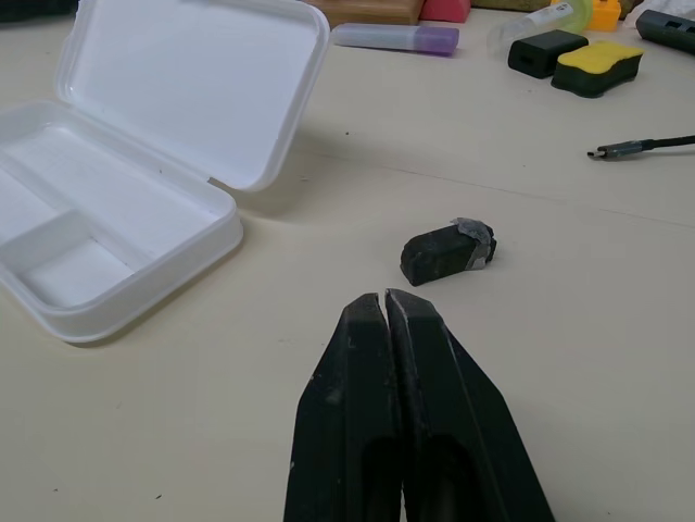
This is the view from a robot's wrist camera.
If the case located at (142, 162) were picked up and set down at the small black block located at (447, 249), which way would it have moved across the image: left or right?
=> right
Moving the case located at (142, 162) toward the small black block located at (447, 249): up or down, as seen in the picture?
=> down
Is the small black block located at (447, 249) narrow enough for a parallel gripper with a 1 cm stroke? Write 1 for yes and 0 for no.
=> 0
